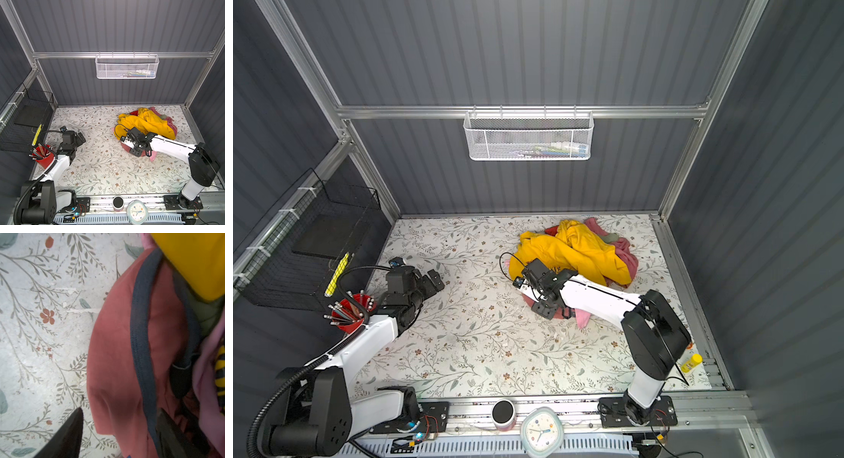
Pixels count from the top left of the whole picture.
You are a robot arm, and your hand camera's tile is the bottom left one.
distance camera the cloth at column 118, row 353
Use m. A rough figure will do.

0.12 meters

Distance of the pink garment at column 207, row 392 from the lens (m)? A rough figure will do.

0.10 meters

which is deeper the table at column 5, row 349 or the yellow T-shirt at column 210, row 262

the table

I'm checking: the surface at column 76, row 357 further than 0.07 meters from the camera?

yes

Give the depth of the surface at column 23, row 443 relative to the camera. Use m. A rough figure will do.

0.15 meters

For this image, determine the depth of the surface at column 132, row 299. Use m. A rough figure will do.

0.11 meters

